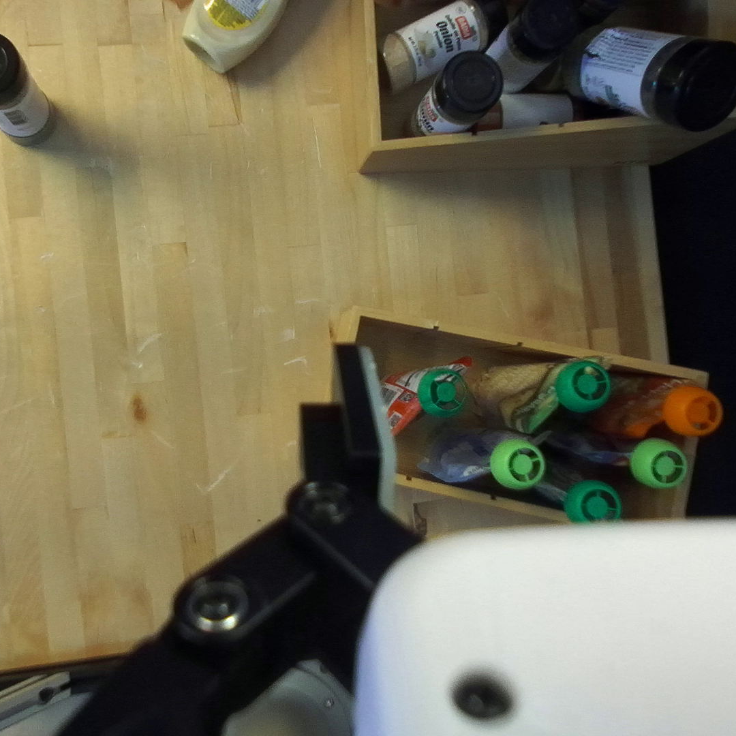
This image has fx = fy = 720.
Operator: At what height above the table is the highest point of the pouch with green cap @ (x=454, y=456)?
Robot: 120 millimetres
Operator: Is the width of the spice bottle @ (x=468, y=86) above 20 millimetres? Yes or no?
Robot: yes
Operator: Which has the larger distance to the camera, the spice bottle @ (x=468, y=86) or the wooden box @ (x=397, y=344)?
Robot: the wooden box
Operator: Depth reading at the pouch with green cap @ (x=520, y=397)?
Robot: 520 millimetres
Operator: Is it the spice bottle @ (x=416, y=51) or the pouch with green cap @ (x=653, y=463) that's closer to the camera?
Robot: the pouch with green cap
